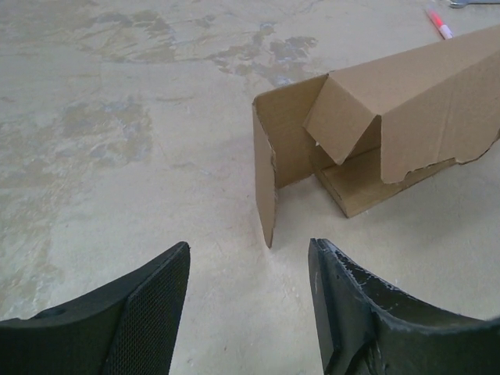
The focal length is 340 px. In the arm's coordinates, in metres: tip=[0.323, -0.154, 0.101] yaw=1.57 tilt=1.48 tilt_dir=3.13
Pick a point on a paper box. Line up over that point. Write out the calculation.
Paper box: at (375, 124)
Spot straight below the gripper: (250, 307)
Offset right in the picture ~ 0.071 m
Offset up in the picture ~ 0.083 m
Picture right, in the arm's axes = (cos(yaw), sin(yaw)) = (cos(1.57), sin(1.57)) = (0.001, 1.000)
Picture up, in the arm's axes = (-sin(yaw), cos(yaw)) = (-1.000, 0.001)
Move = offset right * picture right + offset up * picture up = 0.071 * (0.001, 1.000) + 0.083 * (-1.000, 0.001) = (-0.083, 0.071) m
New position = tip + move = (0.323, -0.154) + (-0.083, 0.071) = (0.240, -0.083) m
Length of the move = sqrt((-0.083)**2 + 0.071**2) = 0.109 m
Already lined up (within 0.02 m)? 0.109 >= 0.02, so no
